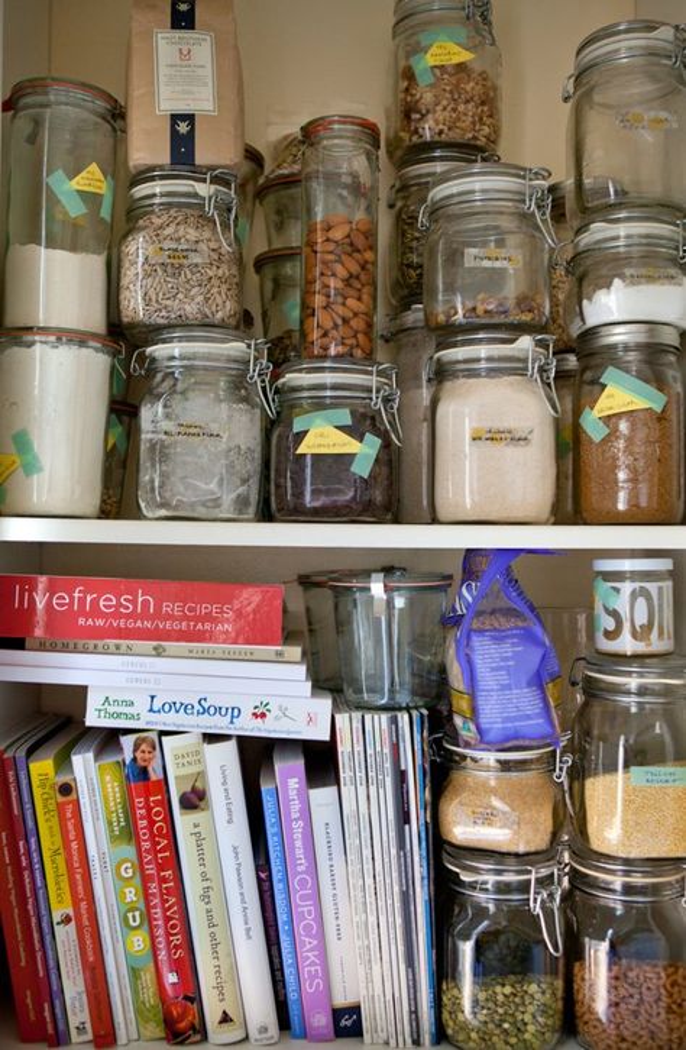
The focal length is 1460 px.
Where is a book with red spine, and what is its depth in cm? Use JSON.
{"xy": [161, 888], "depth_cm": 122.9}
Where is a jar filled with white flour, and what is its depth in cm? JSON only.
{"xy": [494, 429], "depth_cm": 121.1}
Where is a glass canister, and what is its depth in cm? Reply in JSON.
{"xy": [339, 238], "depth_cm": 127.9}
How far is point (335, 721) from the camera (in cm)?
123.0
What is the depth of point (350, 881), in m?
1.22
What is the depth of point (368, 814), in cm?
122.0
